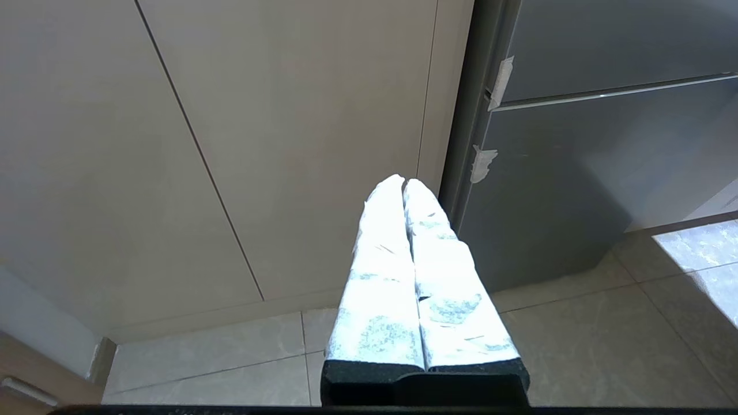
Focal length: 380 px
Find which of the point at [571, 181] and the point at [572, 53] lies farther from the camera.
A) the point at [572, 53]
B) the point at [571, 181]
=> B)
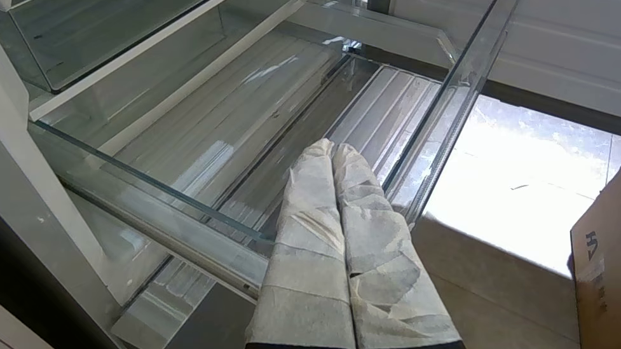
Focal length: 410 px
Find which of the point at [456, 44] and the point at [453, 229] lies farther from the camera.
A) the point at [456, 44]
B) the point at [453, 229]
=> B)
